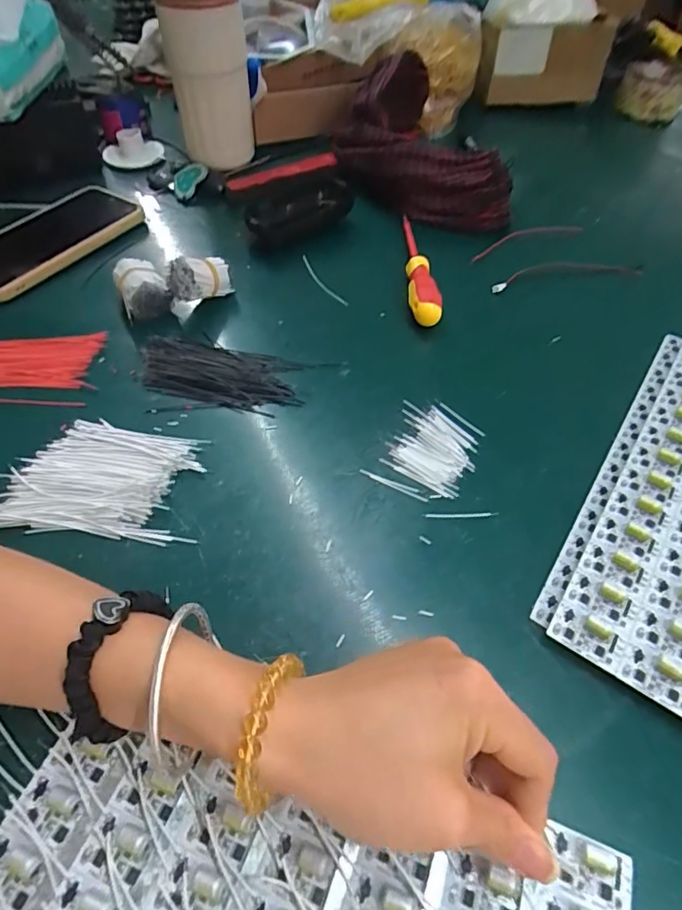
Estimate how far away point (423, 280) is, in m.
0.460
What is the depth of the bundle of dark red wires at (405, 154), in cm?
54.8
